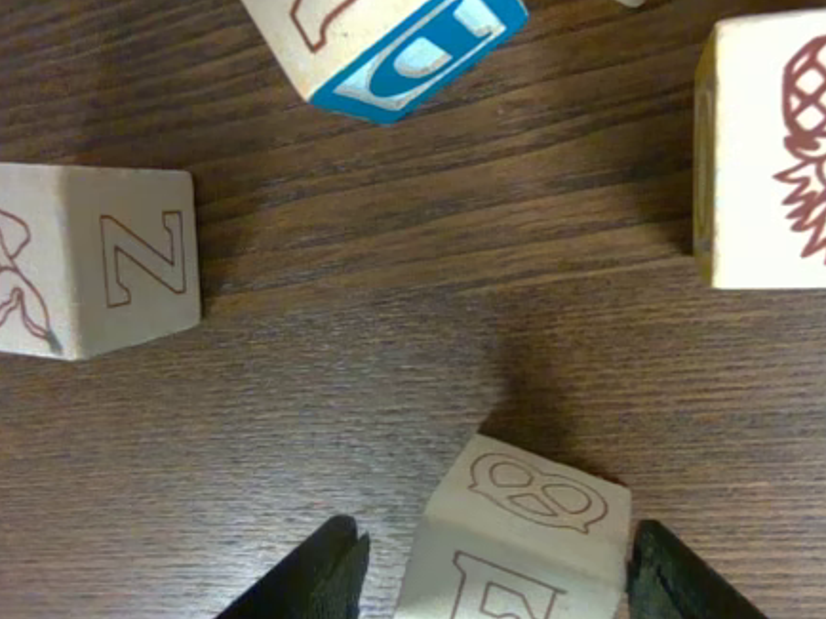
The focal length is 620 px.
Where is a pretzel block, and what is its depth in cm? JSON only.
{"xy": [511, 591], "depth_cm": 8.7}
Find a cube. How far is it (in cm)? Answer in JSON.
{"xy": [59, 240], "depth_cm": 9.4}
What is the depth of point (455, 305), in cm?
11.3
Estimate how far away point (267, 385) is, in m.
0.126
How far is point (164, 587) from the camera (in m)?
0.143
